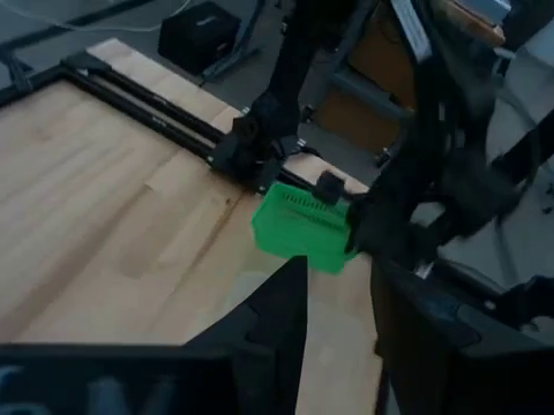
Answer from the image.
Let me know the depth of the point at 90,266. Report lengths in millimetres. 520 millimetres.
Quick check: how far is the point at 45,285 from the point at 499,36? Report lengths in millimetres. 2097 millimetres.
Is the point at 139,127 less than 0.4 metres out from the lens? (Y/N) N.
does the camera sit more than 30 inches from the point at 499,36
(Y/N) Y.
